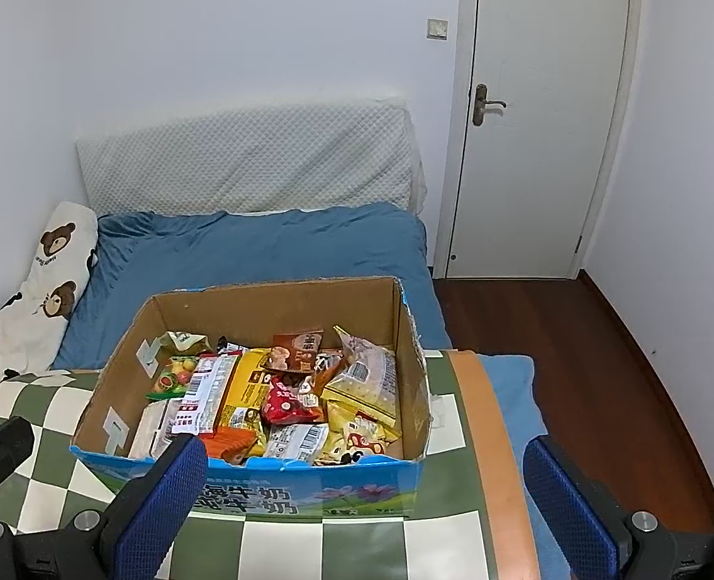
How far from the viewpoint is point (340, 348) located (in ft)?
1.662

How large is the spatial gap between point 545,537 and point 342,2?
163.7cm

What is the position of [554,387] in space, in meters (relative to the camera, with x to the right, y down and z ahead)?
(0.813, 0.385, 1.418)

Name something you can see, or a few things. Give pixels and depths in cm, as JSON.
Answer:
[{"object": "wooden floor", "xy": [586, 353], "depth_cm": 156.6}, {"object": "closed white door", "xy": [543, 87], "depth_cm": 138.6}]

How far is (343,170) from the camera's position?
154.4cm

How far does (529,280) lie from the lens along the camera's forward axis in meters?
2.018

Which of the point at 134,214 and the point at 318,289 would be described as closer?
the point at 318,289

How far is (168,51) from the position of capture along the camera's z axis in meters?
1.228

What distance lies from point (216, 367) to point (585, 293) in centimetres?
209.1

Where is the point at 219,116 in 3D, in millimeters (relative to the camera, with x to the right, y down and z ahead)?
(-551, -707, 1392)

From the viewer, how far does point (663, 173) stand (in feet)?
4.055

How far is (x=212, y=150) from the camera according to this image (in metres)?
1.460

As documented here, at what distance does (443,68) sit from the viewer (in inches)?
53.79

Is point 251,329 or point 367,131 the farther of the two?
point 367,131

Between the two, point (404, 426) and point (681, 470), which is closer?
point (404, 426)

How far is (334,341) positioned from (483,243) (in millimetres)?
1555

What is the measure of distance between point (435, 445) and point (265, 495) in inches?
7.23

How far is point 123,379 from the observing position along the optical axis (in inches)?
15.23
